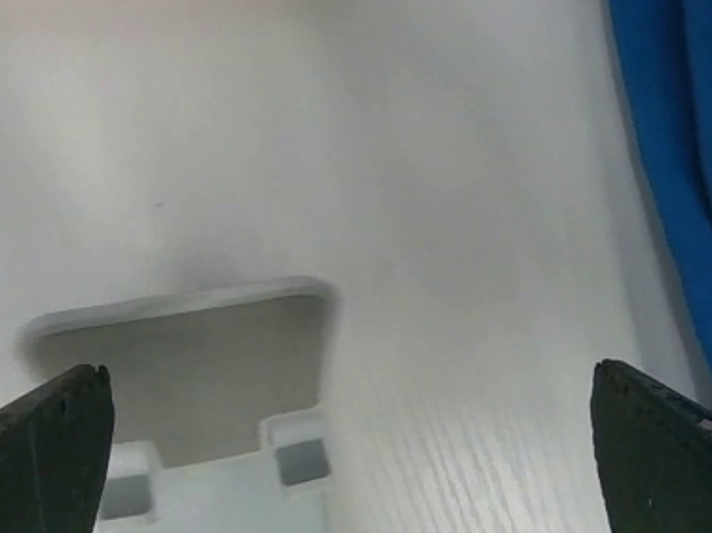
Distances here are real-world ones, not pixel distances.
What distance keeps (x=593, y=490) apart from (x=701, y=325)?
0.228 ft

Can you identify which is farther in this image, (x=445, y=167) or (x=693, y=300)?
(x=445, y=167)

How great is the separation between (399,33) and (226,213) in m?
0.09

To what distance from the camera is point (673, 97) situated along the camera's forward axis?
0.30m

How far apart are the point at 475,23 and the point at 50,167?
6.48 inches

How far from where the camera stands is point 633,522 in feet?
0.41

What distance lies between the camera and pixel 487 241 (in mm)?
299

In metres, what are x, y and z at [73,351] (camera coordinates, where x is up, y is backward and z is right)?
(-0.017, -0.167, -0.058)

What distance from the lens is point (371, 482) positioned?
0.919ft

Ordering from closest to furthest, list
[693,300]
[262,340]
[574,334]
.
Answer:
[262,340]
[693,300]
[574,334]

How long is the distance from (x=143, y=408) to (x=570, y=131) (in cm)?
19.3

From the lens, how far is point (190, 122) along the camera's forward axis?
294mm

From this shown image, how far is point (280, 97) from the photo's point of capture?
29.9 cm

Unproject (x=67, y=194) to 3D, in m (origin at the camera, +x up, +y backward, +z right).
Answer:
(0.025, -0.285, -0.100)

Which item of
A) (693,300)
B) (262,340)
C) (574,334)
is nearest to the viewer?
(262,340)

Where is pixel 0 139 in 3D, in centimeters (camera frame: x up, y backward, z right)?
(4.4, -28.5, -12.3)

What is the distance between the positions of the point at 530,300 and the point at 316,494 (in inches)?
4.04

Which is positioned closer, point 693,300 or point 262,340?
point 262,340

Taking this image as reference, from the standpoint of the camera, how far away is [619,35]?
30.3 cm

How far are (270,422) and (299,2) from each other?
163mm

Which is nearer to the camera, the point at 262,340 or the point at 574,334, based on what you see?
the point at 262,340

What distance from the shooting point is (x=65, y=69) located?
0.29 metres

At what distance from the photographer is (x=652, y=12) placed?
0.991 ft
